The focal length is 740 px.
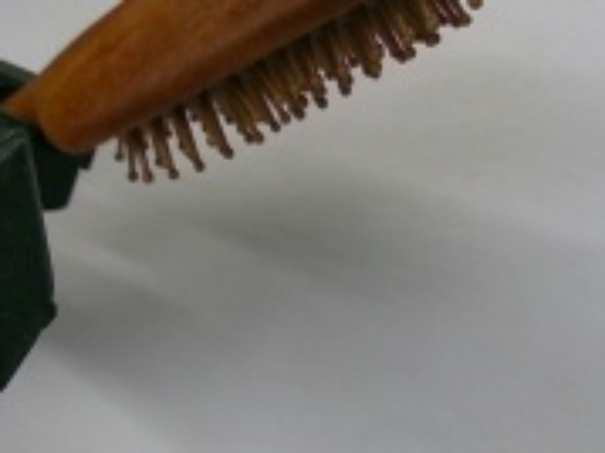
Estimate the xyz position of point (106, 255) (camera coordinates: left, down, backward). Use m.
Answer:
(0.069, 0.010, -0.269)

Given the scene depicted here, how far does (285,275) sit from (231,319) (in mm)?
23

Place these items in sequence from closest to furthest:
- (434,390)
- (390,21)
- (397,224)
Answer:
(390,21) < (434,390) < (397,224)

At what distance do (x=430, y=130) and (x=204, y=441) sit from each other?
0.148m

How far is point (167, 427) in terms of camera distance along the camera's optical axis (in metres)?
0.203

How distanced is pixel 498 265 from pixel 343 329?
5.0cm

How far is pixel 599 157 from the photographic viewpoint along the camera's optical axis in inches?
9.73

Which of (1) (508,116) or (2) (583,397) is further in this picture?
(1) (508,116)

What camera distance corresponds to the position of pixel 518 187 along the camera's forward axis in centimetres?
24.5

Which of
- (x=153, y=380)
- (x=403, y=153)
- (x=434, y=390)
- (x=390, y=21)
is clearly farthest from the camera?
(x=403, y=153)

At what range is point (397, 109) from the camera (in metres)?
0.303

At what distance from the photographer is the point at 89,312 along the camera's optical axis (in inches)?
9.72

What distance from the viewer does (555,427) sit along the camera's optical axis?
6.88 inches

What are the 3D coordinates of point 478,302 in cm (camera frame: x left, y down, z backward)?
(-5.1, 2.2, -21.0)

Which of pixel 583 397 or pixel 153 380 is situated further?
pixel 153 380

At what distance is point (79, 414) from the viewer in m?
0.214

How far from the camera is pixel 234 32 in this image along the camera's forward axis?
6.40 inches

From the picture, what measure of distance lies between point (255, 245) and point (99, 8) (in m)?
0.297

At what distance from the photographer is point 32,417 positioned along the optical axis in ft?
0.716

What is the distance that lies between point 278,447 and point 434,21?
0.367ft

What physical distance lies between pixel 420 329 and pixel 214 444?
0.063 meters

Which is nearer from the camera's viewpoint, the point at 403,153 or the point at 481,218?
the point at 481,218

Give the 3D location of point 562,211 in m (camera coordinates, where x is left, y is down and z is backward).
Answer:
(-0.084, -0.005, -0.230)
